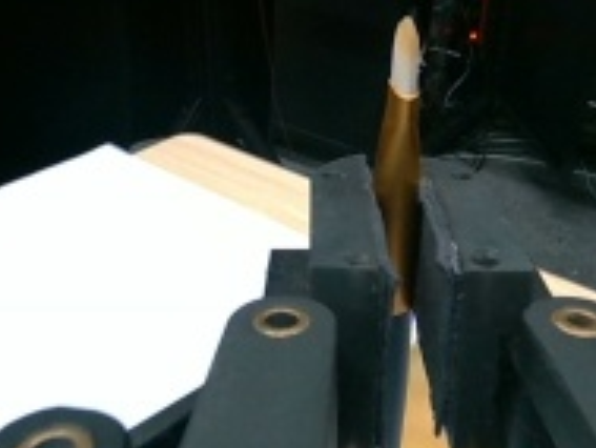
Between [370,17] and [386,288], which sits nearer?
[386,288]

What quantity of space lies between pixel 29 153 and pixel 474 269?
61.56 inches

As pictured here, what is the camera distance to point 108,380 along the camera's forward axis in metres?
0.425

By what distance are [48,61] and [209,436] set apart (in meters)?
1.556

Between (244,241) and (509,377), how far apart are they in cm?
47.6

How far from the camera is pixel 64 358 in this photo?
0.441 metres

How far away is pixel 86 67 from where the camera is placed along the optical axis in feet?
5.134

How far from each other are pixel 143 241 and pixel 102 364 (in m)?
0.135

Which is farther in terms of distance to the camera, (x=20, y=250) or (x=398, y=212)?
(x=20, y=250)

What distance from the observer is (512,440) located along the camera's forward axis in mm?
77

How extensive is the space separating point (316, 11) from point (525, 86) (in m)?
0.747

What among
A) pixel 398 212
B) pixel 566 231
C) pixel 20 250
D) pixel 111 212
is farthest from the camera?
pixel 566 231

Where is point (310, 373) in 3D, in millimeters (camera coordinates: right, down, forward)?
(1, 13, 62)

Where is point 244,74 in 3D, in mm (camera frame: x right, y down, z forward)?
(-130, -372, 1683)

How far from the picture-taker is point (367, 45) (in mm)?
1654

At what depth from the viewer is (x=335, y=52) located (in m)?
1.677

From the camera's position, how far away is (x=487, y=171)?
1.974 meters

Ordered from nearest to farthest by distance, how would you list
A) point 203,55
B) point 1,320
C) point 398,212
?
point 398,212, point 1,320, point 203,55

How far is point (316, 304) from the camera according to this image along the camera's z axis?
74mm

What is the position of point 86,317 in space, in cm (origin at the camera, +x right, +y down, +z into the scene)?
(-14.1, 6.2, 47.3)

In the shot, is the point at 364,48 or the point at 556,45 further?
the point at 556,45

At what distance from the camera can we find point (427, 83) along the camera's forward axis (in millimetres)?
1975

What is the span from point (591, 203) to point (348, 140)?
678 millimetres
